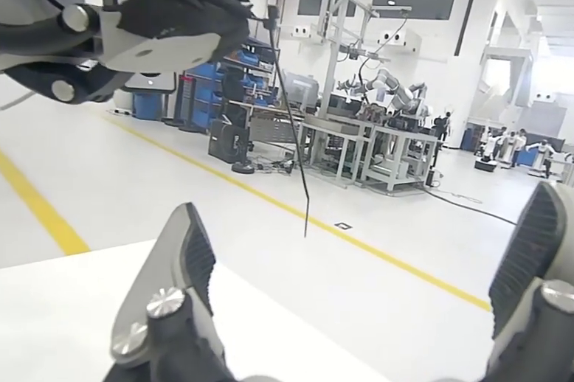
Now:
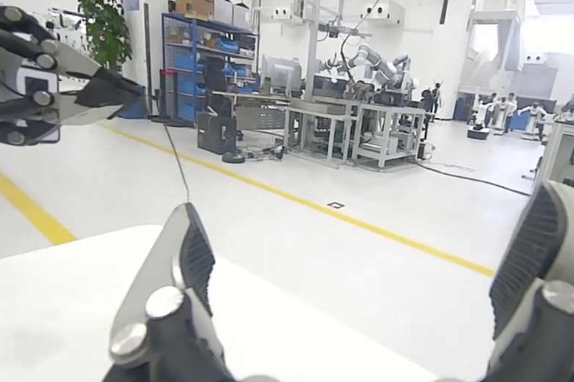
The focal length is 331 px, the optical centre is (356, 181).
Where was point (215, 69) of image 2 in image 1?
[234, 79]
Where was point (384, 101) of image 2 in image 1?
[397, 125]
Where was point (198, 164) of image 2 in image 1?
[207, 171]
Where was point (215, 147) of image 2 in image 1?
[225, 156]
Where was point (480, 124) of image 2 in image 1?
[488, 156]
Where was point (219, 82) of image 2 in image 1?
[236, 92]
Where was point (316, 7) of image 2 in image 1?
[339, 28]
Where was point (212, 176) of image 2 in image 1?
[220, 184]
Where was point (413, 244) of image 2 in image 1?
[420, 274]
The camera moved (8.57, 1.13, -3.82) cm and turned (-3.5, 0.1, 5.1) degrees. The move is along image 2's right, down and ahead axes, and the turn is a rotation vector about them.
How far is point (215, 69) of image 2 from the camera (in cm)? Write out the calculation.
In image 1: (234, 79)
Lens distortion: small
Without the rotation = (234, 79) rotated by (3.5, -0.1, -5.1) degrees = (221, 68)
Parallax in x = 221 - 215 = 6 px, too small to triangulate
Depth ~ 469.8 cm
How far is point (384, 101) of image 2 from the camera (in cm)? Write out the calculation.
In image 1: (397, 125)
Lens distortion: small
Without the rotation = (397, 125) rotated by (3.5, -0.1, -5.1) degrees = (391, 101)
Parallax in x = 391 - 384 = 7 px, too small to triangulate
Depth ~ 429.1 cm
